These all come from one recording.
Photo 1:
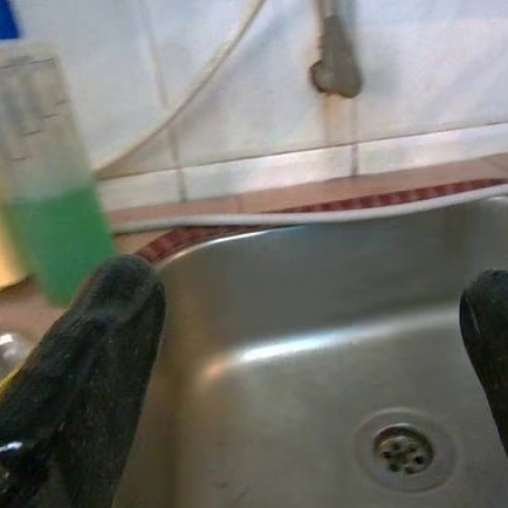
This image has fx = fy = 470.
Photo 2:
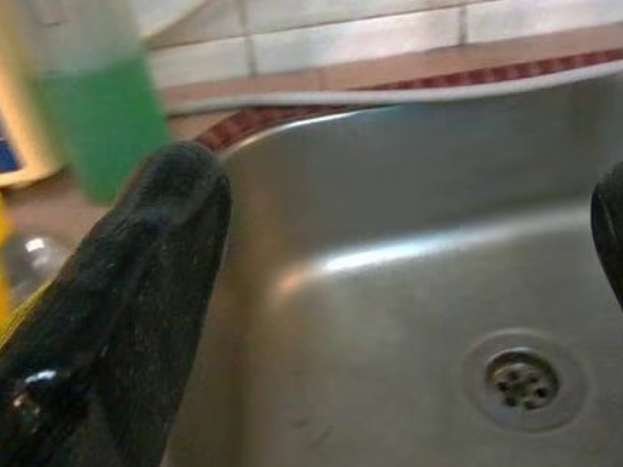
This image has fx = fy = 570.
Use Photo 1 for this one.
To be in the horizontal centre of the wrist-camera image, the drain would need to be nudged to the left.
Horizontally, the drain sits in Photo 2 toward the right.
